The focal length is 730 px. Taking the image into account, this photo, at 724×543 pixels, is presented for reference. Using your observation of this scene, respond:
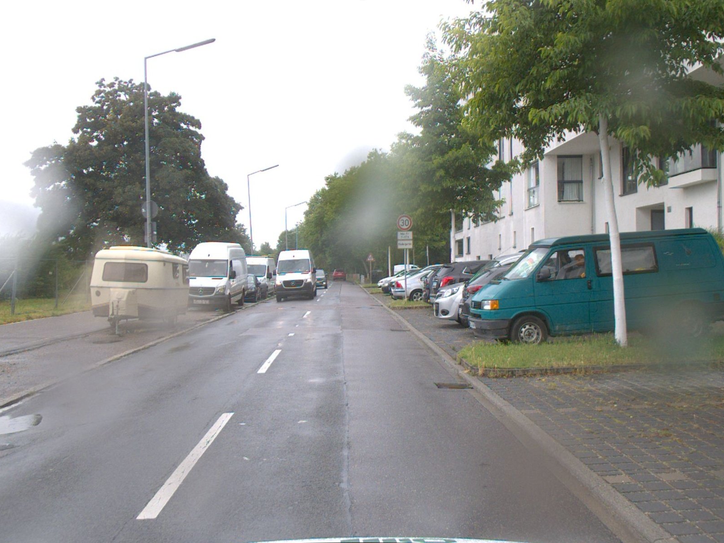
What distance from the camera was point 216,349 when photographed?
14225mm

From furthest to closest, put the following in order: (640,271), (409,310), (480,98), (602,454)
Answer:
(409,310), (640,271), (480,98), (602,454)

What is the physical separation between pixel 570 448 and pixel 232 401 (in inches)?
153

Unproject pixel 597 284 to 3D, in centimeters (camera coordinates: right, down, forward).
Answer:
(415, 21, 1290)

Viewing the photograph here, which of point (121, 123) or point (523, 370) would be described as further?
point (121, 123)

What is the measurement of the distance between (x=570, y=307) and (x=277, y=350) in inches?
209

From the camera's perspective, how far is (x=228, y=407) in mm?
7931

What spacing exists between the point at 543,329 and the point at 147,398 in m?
7.14

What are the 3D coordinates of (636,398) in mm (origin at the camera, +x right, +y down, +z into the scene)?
(2965, 1308, 7911)

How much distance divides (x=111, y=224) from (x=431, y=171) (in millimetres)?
39338

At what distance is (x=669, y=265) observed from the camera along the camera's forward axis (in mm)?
12997

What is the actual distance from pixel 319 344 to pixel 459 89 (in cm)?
534

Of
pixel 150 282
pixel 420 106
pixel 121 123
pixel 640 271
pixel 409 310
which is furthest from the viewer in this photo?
pixel 121 123

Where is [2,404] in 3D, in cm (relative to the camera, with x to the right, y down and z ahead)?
(-454, 160, 921)

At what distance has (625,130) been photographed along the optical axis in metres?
9.51

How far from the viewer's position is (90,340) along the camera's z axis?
17709 millimetres

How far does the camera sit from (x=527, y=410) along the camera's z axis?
7.68 meters

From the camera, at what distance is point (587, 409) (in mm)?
7657

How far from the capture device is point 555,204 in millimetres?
36175

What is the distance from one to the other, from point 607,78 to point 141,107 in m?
57.1

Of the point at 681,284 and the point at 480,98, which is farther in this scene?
the point at 681,284

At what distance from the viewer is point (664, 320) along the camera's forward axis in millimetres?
12975
